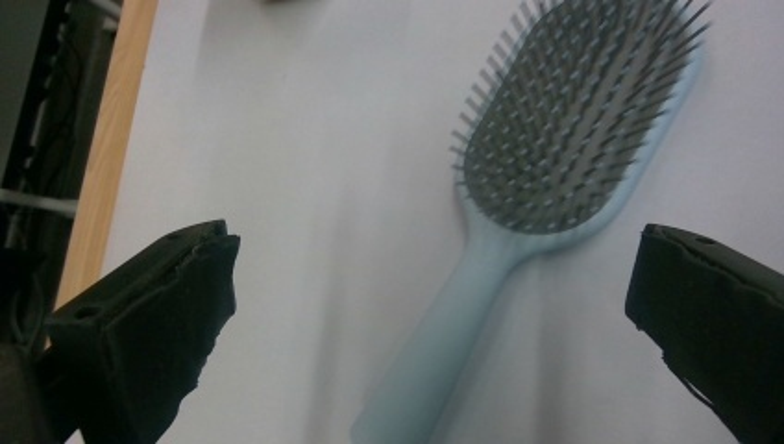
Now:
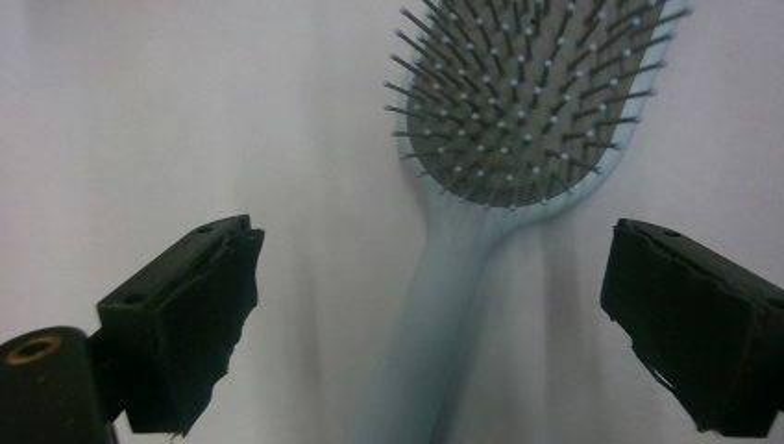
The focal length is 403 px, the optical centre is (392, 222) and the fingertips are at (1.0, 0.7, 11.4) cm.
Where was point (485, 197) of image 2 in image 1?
[512, 222]
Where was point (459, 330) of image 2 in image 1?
[474, 336]
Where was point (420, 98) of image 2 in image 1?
[475, 145]
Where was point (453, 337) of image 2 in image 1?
[467, 342]
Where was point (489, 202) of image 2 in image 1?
[514, 227]
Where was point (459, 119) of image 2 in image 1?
[500, 161]
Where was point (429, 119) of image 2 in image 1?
[480, 159]
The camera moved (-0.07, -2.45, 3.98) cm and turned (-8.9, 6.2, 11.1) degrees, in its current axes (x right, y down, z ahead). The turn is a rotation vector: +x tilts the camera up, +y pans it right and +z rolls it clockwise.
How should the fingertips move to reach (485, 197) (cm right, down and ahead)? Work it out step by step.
Match in image 1: (512, 222)
Lens distortion: small
With the camera's turn undone = (512, 222) rotated by (8.9, -6.2, -11.1) degrees = (459, 141)
Disparity in y = 141 − 197 = -56 px
Pixels from centre = 141 − 222 = -81 px
Depth = (focal length × move down − pixels from centre × move ahead) ÷ disparity = (403 × (-2.45) − (-81) × 3.98) ÷ (-56) = (-987.35 − (-322.38)) ÷ (-56) = -664.97 ÷ (-56) = 11.9 cm
Right of the camera = (x − centre x) × depth ÷ focal length = (485 − 392) × 11.9 ÷ 403 = 2.7 cm
Down from the camera = (y − centre y) × depth ÷ focal length = (197 − 222) × 11.9 ÷ 403 = -0.7 cm
From the fingertips = (right, down, depth) − fingertips = (2.7, -0.7, 11.9) − (1.0, 0.7, 11.4) = (1.7, -1.4, 0.5) cm
Is that point where the fingertips would close? maybe
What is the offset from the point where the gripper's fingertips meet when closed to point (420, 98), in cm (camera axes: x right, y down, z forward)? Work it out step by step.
Match in image 1: (475, 145)
Lens distortion: small
With the camera's turn undone = (475, 145) rotated by (8.9, -6.2, -11.1) degrees = (410, 69)
Disparity in y = 69 − 98 = -29 px
Pixels from centre = 69 − 222 = -153 px
Depth = (focal length × move down − pixels from centre × move ahead) ÷ disparity = (403 × (-2.45) − (-153) × 3.98) ÷ (-29) = (-987.35 − (-608.94)) ÷ (-29) = -378.41 ÷ (-29) = 13.0 cm
Right of the camera = (x − centre x) × depth ÷ focal length = (420 − 392) × 13.0 ÷ 403 = 0.9 cm
Down from the camera = (y − centre y) × depth ÷ focal length = (98 − 222) × 13.0 ÷ 403 = -4.0 cm
From the fingertips = (right, down, depth) − fingertips = (0.9, -4.0, 13.0) − (1.0, 0.7, 11.4) = (-0.1, -4.7, 1.6) cm
Is that point where the fingertips would close? no
